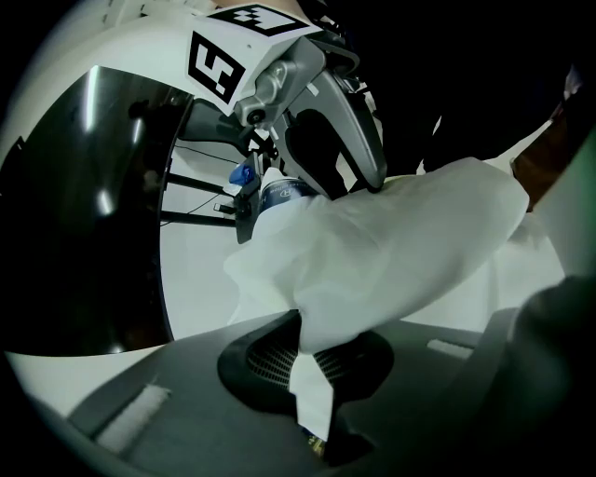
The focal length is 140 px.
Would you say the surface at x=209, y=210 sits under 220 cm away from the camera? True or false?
true
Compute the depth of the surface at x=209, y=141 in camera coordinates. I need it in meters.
0.838 m
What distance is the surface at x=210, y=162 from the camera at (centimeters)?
100.5 cm
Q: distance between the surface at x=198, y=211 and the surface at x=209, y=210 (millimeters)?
80 mm
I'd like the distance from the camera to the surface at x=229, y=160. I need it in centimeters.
116.0 cm
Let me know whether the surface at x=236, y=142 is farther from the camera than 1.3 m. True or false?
false
